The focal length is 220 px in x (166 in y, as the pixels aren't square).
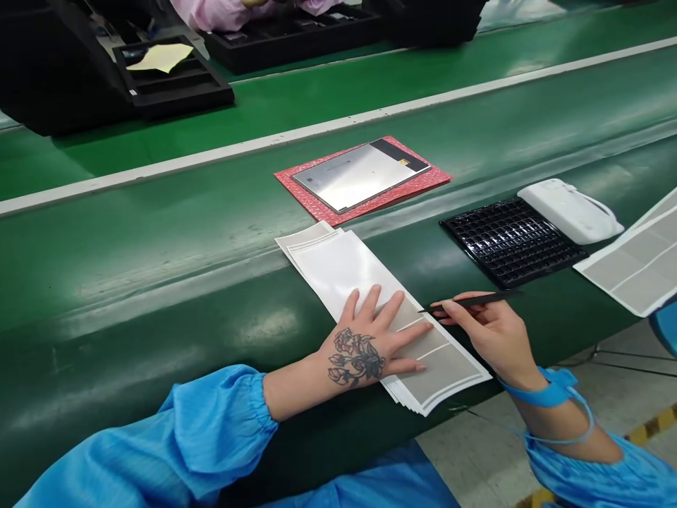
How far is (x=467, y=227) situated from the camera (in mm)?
379

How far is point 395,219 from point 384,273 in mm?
125

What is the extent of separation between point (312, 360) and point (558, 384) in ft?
0.841

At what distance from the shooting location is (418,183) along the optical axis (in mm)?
421

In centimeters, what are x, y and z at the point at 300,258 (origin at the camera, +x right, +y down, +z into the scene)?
(-5.6, 0.9, 31.1)

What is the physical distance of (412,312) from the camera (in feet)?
1.046

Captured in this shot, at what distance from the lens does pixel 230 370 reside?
235 mm

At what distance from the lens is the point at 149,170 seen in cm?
39.1

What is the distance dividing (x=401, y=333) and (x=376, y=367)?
0.058 m

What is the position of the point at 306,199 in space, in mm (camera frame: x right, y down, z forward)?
(-57, -128, 386)

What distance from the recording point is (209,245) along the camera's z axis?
34.0 centimetres

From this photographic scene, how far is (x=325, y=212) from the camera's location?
37.6 cm

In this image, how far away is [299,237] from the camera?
1.064ft

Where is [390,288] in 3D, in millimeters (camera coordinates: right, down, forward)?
(72, 64, 321)

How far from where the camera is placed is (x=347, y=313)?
291 mm

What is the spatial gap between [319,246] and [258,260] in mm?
101

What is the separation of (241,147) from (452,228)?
45.5 centimetres
